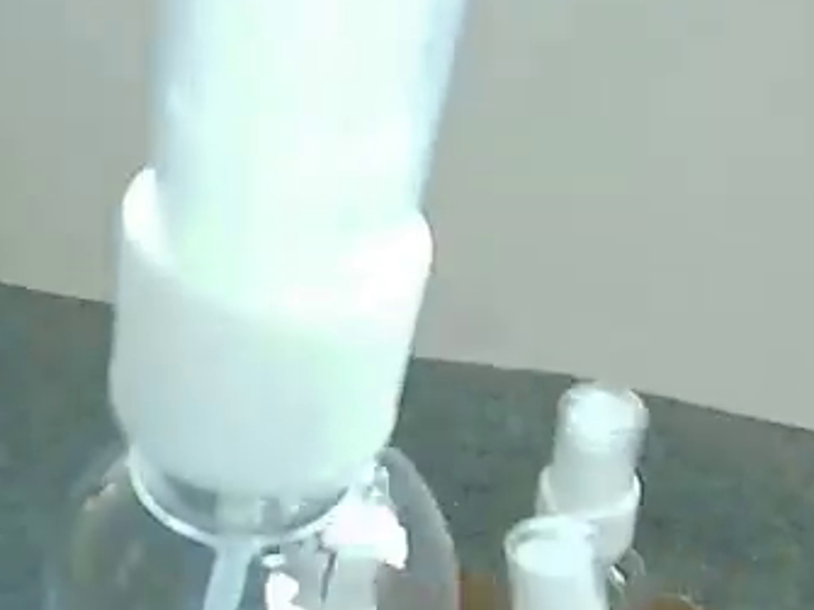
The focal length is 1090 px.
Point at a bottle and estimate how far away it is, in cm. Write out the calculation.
Pixel: (591, 484)
Endpoints: (537, 508), (637, 509)
Span in the image = √((637 - 537)² + (509 - 508)²) = 100 px
Real span ≈ 2.2 cm
Depth = focal length × real span / span in the image = 1090 × 2.2 / 100 = 24.0 cm
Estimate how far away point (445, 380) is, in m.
0.465
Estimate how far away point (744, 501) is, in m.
0.409
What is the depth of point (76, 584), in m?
0.105
